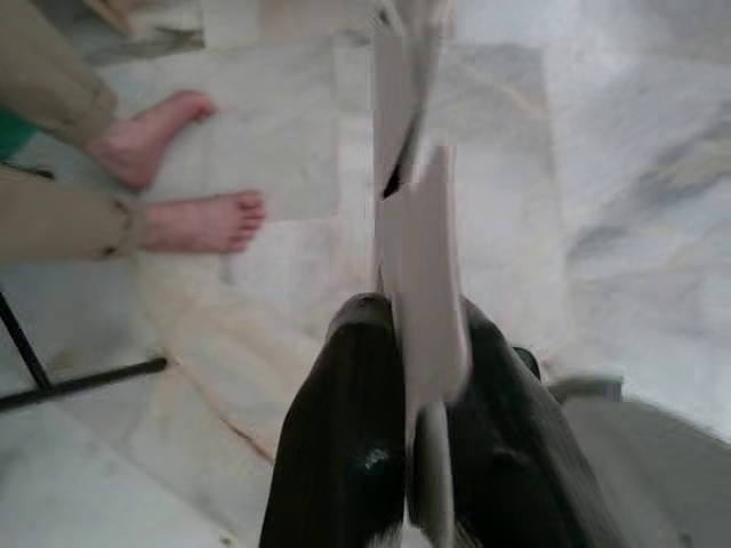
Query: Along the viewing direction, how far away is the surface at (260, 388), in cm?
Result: 69.8 centimetres
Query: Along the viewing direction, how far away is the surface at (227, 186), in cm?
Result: 76.1 centimetres
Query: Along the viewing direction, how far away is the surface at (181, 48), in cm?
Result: 83.0 centimetres
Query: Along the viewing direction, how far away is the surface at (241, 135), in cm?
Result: 77.7 centimetres
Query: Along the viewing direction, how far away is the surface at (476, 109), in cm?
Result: 70.6 centimetres
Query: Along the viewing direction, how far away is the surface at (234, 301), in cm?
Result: 72.5 centimetres
